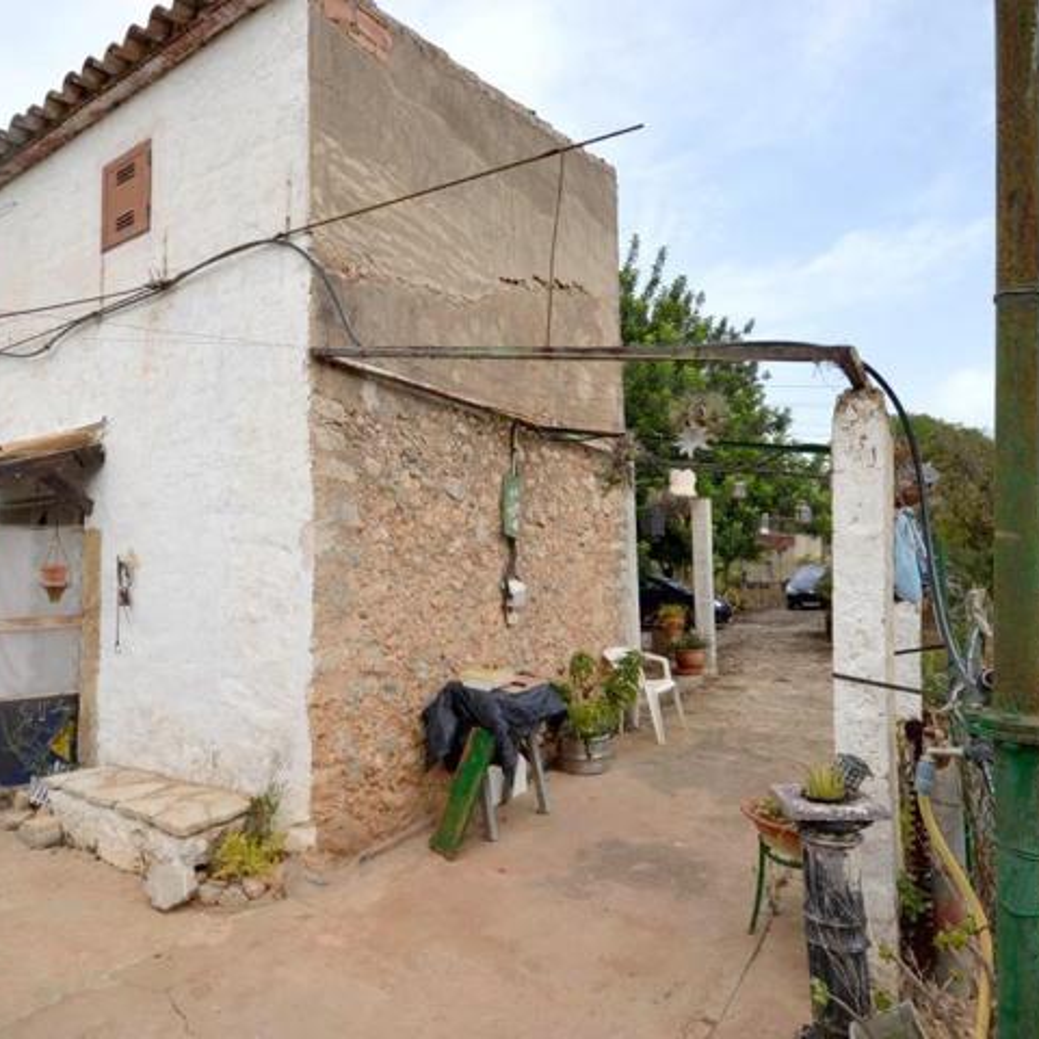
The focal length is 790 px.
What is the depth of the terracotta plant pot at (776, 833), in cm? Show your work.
Edge pixels: (748, 802), (801, 856)
Actual size ~ 37.1 cm
Apparent size = sqrt((801 - 748)**2 + (856 - 802)**2) = 76 px
Depth = focal length * actual size / apparent size = 790 * 37.1 / 76 = 385.6 cm
